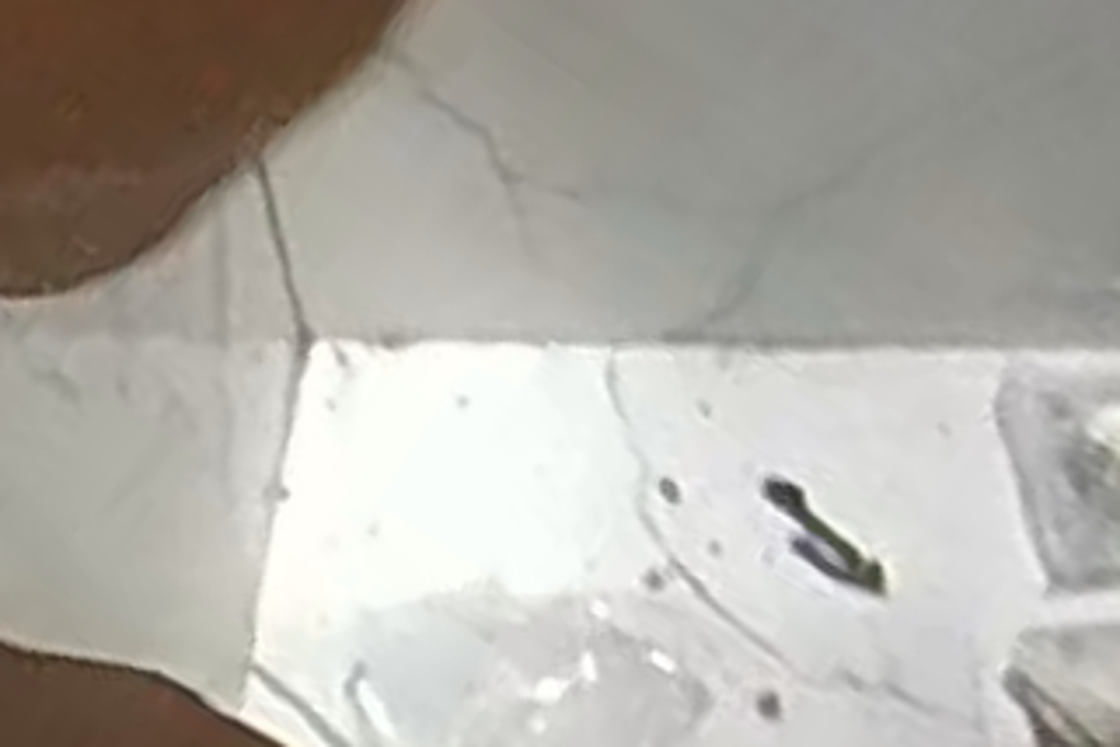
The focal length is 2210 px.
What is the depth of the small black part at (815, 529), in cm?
79.4
